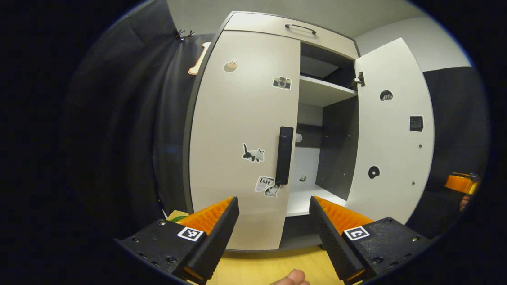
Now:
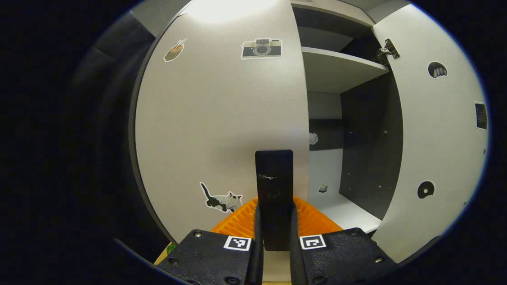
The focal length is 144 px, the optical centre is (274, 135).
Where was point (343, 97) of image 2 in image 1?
[324, 110]
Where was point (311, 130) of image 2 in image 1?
[298, 133]
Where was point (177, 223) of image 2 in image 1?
[205, 180]
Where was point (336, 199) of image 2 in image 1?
[313, 187]
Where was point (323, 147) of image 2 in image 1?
[306, 145]
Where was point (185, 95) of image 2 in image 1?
[237, 97]
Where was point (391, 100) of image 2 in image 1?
[355, 115]
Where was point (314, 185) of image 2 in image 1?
[296, 174]
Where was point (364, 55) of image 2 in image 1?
[343, 81]
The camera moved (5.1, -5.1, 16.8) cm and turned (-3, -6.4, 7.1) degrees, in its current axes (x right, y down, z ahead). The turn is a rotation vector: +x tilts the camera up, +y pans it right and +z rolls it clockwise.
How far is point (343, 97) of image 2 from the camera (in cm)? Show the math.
Same point in image 1: (324, 110)
Lens distortion: too large to triangulate
Depth by eye ~ 47.7 cm
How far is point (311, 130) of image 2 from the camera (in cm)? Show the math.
Same point in image 1: (298, 133)
Lens distortion: small
Without the rotation = (298, 133) rotated by (3, 6.4, -7.1) degrees = (314, 121)
Shift in y = 121 - 130 = -9 px, too small to triangulate
Depth by eye ~ 50.1 cm
